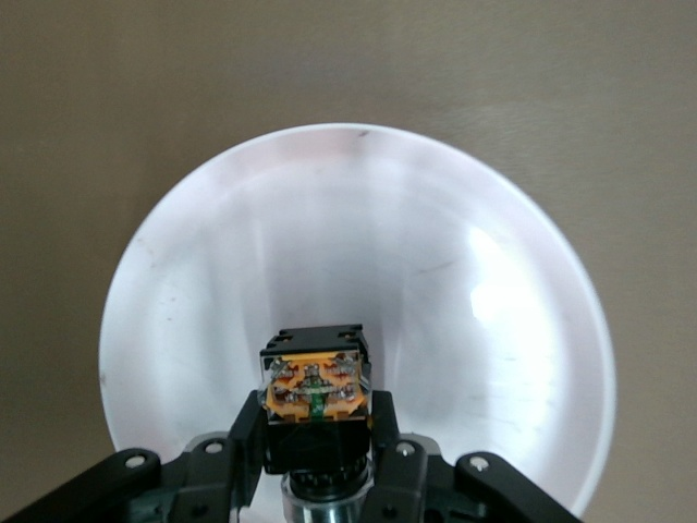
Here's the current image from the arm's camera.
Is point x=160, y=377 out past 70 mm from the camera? Yes.
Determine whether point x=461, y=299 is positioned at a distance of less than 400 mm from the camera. Yes.
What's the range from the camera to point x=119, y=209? 173 mm.
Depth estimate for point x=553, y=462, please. 154 mm.
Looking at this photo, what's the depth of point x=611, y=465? 159 mm.
